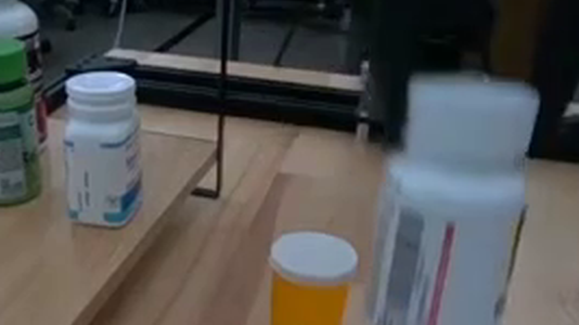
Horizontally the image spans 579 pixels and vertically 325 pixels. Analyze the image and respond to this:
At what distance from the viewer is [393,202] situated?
24.7 centimetres

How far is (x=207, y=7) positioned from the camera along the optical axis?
4053 millimetres

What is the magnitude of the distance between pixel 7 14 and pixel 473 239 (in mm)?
341

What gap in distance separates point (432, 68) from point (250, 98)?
1.667 feet

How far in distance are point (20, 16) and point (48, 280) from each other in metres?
0.187

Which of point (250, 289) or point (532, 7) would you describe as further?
point (250, 289)

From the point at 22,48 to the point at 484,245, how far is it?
30.2cm

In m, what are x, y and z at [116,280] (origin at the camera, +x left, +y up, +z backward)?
(0.096, -0.065, -0.378)

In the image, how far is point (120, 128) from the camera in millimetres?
399

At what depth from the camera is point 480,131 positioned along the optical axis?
23.0cm

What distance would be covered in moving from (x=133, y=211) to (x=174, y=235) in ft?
0.274

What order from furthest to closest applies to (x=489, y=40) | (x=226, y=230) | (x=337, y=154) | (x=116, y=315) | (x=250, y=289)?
(x=337, y=154) → (x=226, y=230) → (x=250, y=289) → (x=116, y=315) → (x=489, y=40)

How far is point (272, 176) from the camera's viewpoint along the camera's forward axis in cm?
61.2

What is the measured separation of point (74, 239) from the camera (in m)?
0.404

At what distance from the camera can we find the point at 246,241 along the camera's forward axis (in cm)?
50.7

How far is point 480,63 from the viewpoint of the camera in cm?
24.0

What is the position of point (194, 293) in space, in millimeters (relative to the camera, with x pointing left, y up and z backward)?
(62, -84, -443)

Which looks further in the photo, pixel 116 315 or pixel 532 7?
pixel 116 315

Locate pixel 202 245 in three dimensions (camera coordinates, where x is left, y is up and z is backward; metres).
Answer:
(0.063, -0.060, -0.499)

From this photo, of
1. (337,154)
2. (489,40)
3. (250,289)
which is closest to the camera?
(489,40)

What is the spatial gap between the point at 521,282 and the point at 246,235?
0.194 metres

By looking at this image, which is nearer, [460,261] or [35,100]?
[460,261]

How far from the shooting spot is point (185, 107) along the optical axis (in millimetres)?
741
